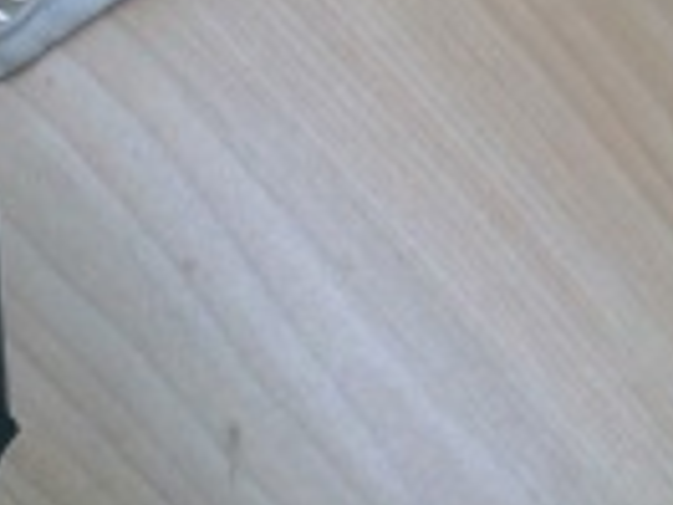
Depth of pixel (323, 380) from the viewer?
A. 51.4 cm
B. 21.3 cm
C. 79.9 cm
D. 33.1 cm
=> B
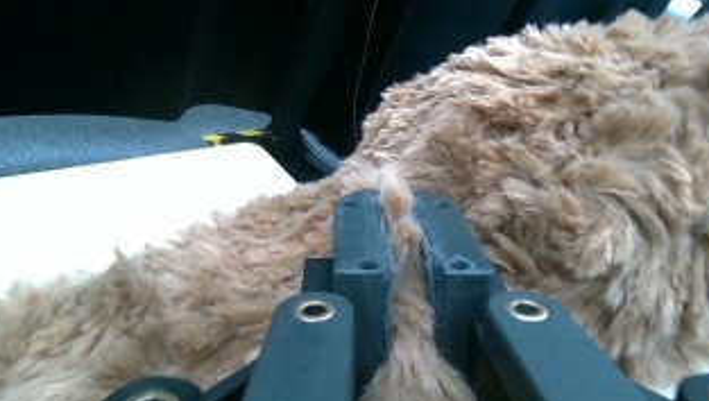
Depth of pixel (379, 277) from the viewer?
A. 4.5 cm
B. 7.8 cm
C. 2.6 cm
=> B
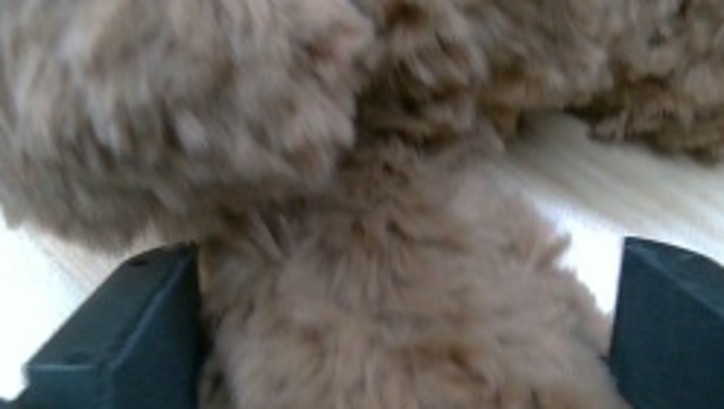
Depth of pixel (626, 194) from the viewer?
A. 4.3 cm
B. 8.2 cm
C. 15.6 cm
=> C
